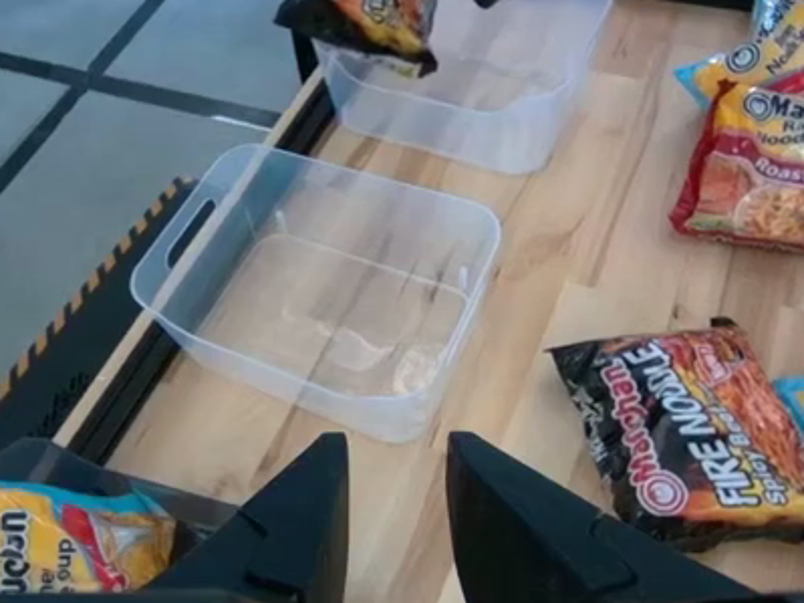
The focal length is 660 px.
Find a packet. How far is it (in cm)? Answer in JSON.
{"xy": [706, 466], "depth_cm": 33.3}
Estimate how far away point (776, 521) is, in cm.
32.3
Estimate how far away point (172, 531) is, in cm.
36.7
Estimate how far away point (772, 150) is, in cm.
43.4
